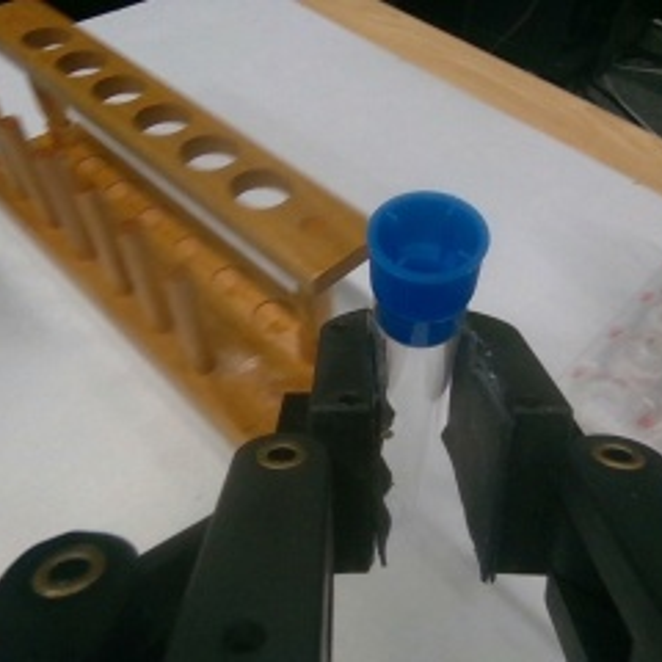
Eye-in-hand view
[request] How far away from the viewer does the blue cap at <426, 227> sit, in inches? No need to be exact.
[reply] 3 inches.
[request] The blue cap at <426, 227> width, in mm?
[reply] 12 millimetres.
